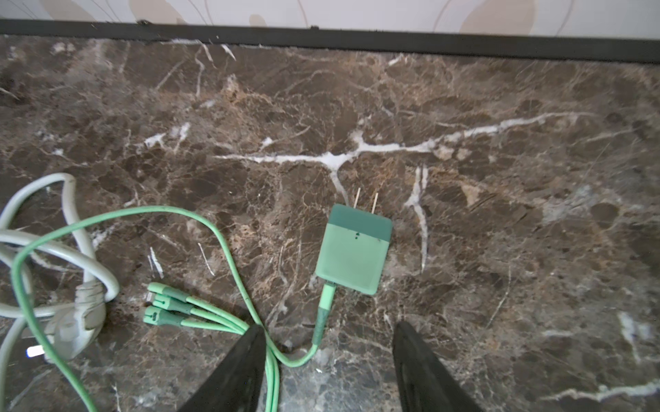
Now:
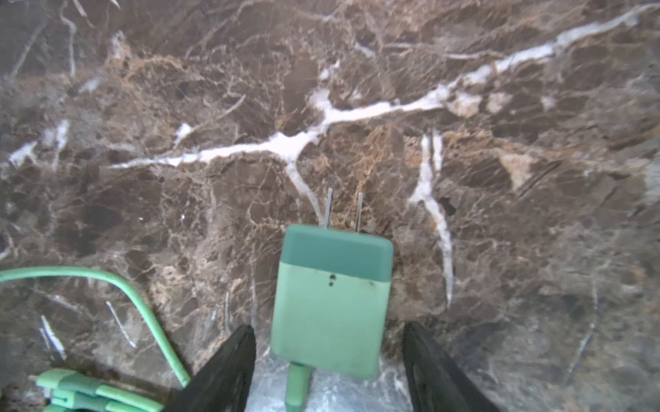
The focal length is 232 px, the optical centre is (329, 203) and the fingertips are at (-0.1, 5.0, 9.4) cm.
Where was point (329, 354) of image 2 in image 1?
[350, 276]
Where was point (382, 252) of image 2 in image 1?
[386, 224]
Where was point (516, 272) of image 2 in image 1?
[465, 255]
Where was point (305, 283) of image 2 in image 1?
[341, 235]
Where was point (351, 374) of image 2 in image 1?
[360, 298]
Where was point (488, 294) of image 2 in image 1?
[447, 267]
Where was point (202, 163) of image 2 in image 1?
[276, 163]
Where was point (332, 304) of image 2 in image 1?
[355, 249]
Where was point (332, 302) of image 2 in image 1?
[355, 248]
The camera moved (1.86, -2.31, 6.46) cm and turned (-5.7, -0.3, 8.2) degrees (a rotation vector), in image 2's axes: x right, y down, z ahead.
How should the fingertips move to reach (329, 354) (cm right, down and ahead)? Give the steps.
Same point in image 1: (350, 276)
Lens distortion: small
With the camera's turn undone = (350, 276) rotated by (5.7, 0.3, -8.2) degrees = (359, 248)
Shift in y = 248 - 354 = -106 px
Pixels from centre = 248 - 203 = 45 px
Depth = (focal length * move down - pixels from centre * move ahead) / shift = (232 * (-2.31) - 45 * 6.46) / (-106) = (-535.92 - 290.7) / (-106) = -826.62 / (-106) = 7.8 cm
Right of the camera ≈ 0.0 cm
Down from the camera ≈ 4.8 cm
Offset = (right, down, depth) - fingertips = (0.0, 4.8, 7.8) - (-0.1, 5.0, 9.4) = (0.1, -0.2, -1.6) cm
Would the fingertips close on that exact spot? yes
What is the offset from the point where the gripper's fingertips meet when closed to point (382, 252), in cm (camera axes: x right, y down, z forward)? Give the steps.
Same point in image 1: (386, 224)
Lens distortion: small
With the camera's turn undone = (386, 224) rotated by (5.7, 0.3, -8.2) degrees = (388, 193)
Shift in y = 193 - 252 = -59 px
Pixels from centre = 193 - 203 = -10 px
Depth = (focal length * move down - pixels from centre * move ahead) / shift = (232 * (-2.31) - (-10) * 6.46) / (-59) = (-535.92 - (-64.6)) / (-59) = -471.32 / (-59) = 8.0 cm
Right of the camera = (x - centre x) * depth / focal length = (382 - 329) * 8.0 / 232 = 1.8 cm
Down from the camera = (y - centre y) * depth / focal length = (252 - 203) * 8.0 / 232 = 1.7 cm
Offset = (right, down, depth) - fingertips = (1.8, 1.7, 8.0) - (-0.1, 5.0, 9.4) = (1.9, -3.3, -1.4) cm
Would the fingertips close on that exact spot? no
